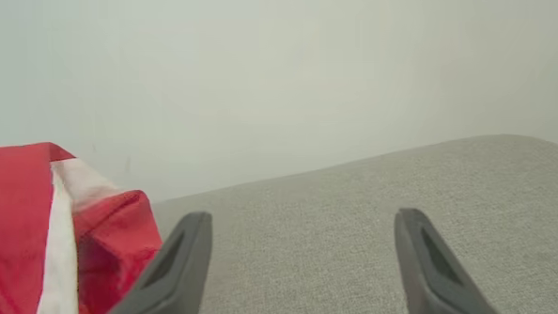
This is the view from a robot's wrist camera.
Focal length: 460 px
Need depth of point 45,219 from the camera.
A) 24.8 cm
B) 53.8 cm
A
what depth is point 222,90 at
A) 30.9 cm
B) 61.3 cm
B
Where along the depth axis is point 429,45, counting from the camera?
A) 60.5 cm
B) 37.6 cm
A
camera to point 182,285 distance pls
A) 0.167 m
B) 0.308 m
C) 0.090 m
C
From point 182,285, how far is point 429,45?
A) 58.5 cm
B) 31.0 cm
A
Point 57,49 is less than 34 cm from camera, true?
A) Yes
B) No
B
